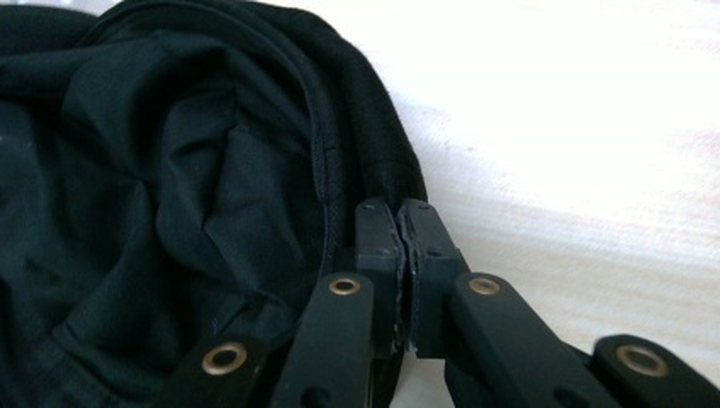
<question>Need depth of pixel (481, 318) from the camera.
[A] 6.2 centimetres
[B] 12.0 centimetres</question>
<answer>A</answer>
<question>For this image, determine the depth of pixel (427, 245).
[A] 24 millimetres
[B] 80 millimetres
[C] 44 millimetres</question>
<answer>B</answer>
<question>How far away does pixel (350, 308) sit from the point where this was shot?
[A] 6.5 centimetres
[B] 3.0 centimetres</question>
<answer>A</answer>
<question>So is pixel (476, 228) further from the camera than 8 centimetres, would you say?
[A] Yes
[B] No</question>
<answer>A</answer>
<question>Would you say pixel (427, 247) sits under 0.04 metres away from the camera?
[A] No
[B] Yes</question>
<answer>A</answer>
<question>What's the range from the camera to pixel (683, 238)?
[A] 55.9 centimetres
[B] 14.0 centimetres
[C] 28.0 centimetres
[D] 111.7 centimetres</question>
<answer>B</answer>
